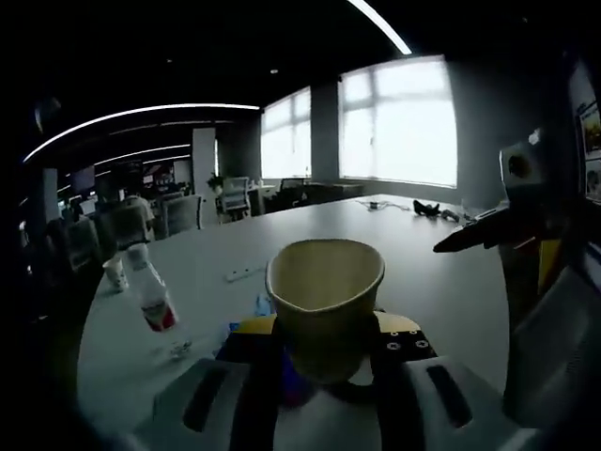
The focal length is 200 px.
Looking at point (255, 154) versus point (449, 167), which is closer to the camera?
point (449, 167)

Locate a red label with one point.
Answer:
[162, 317]

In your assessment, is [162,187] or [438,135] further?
[162,187]

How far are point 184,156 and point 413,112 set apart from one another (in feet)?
19.125

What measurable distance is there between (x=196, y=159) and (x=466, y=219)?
19.152 ft

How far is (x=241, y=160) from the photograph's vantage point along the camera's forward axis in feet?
16.179

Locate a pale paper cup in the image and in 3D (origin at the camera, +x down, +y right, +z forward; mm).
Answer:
(324, 296), at (47, 4, 139)

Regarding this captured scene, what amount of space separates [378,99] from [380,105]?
113 mm

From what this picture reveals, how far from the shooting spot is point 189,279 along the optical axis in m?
0.432

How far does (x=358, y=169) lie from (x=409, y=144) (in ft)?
2.836

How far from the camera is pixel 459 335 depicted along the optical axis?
23.7cm

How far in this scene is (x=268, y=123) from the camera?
3966 mm

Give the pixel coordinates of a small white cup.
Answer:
(115, 273)

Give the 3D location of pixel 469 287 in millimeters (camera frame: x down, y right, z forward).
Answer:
(133, 354, 359)

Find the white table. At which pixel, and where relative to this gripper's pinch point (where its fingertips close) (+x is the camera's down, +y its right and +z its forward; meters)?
(441, 282), offset (0.071, 0.296, 0.277)

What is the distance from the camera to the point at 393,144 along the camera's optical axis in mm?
2292

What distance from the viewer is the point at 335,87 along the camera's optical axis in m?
2.601

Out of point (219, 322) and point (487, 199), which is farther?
point (487, 199)

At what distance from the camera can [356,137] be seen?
104.22 inches

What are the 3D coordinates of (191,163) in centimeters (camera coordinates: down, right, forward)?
(-189.6, -355.5, 442.2)

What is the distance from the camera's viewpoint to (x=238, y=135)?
486.7 cm

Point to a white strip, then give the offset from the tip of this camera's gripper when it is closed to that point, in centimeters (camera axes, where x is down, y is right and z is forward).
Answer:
(242,273), offset (5.8, -19.5, 35.3)
